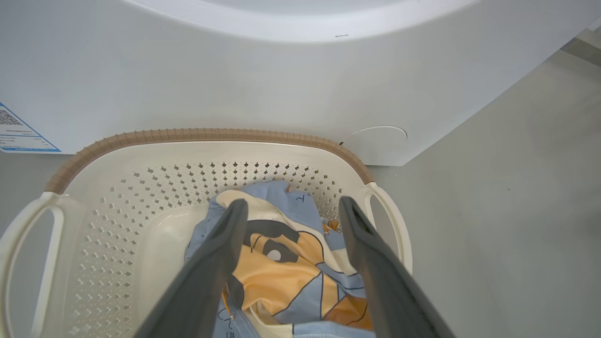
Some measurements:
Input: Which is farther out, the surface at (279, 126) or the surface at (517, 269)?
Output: the surface at (517, 269)
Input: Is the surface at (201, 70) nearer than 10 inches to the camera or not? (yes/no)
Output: yes
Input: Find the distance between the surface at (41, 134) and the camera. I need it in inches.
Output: 9.3 inches
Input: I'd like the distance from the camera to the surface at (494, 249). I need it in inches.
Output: 16.8 inches
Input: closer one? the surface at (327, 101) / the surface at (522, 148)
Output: the surface at (327, 101)
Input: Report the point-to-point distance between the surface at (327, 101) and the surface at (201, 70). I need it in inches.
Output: 4.9 inches
